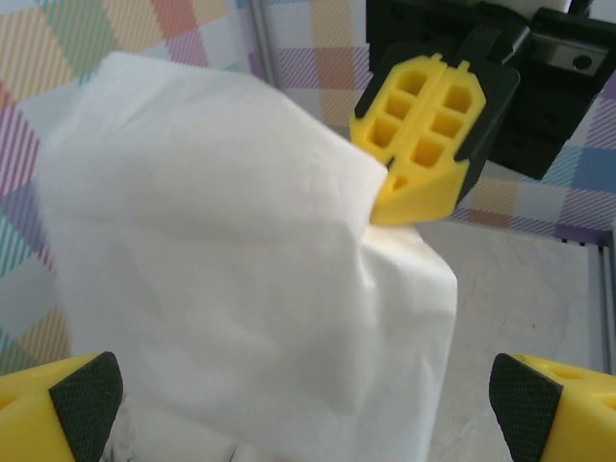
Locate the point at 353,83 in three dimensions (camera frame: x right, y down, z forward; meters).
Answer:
(0.111, -0.322, 0.815)

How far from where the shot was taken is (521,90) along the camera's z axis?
0.160 metres

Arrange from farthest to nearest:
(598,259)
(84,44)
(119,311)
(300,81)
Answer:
(300,81) → (598,259) → (84,44) → (119,311)

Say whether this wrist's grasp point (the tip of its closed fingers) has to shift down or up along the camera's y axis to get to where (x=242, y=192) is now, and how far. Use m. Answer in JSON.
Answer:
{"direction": "up", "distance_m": 0.050}

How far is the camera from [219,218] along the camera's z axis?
146 mm

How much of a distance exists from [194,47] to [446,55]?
0.661 m

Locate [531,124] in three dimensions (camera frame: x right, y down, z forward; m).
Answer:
(0.102, -0.048, 0.166)

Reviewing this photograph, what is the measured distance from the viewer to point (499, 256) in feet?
2.372

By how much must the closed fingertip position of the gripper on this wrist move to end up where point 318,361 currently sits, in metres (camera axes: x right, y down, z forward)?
(0.006, 0.021, 0.070)

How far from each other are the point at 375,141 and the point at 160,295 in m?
0.116

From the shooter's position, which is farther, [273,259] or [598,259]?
[598,259]

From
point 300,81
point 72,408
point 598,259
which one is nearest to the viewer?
point 72,408

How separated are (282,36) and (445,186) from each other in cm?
80.4

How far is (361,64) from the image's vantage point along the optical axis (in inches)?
30.82

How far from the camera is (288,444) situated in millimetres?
187

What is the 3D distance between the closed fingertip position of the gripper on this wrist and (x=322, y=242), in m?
0.057

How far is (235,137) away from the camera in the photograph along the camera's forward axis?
143 millimetres

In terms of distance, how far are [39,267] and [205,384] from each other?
0.472 metres

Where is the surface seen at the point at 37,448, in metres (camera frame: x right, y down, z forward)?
(-0.047, 0.039, 0.067)

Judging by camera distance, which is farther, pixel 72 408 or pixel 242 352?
pixel 242 352

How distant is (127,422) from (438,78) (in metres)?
0.591

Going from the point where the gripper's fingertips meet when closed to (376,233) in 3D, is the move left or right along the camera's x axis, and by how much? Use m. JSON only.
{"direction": "right", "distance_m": 0.028}

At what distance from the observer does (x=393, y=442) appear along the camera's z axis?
0.559ft

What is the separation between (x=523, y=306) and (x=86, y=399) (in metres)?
0.694

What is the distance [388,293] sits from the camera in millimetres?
148

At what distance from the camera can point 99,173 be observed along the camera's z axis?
15.6 centimetres
